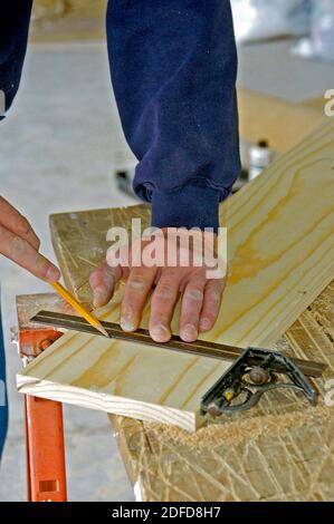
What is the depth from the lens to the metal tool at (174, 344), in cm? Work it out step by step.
Edge pixels: (35, 315), (323, 370)
Actual span across the line of sight ~ 38.5 cm
Span in pixels = sqrt((323 - 35)**2 + (370 - 315)**2) = 293 px
Focal length ~ 850 px
Distance from the camera = focal length * actual span / span in pixels = 850 * 38.5 / 293 = 111.7 cm
